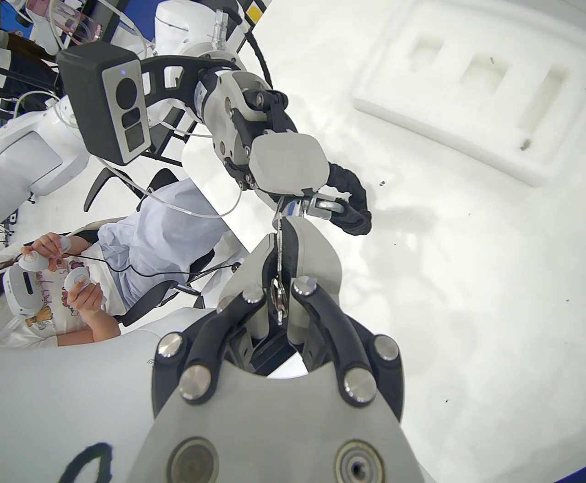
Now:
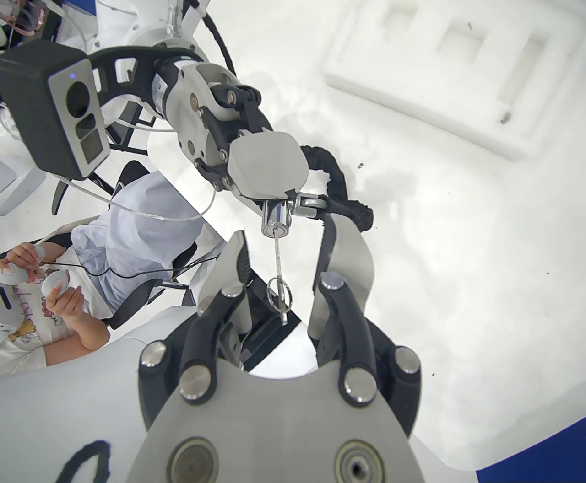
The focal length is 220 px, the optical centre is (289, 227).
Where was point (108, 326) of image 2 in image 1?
[120, 323]
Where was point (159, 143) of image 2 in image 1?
[193, 150]
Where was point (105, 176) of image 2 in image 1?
[137, 181]
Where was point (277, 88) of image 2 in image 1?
[308, 110]
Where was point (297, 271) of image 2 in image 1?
hidden
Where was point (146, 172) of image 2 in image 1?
[176, 180]
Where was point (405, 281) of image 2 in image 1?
[422, 300]
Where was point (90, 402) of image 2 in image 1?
[101, 386]
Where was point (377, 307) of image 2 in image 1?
[392, 325]
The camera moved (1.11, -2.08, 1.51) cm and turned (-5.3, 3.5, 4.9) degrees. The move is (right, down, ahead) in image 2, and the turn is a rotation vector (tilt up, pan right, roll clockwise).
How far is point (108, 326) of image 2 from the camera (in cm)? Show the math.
Match in image 1: (120, 323)
Lens distortion: too large to triangulate
Depth by eye ~ 72.5 cm
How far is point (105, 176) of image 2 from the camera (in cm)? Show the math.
Match in image 1: (137, 181)
Lens distortion: too large to triangulate
Depth by eye ~ 162.9 cm
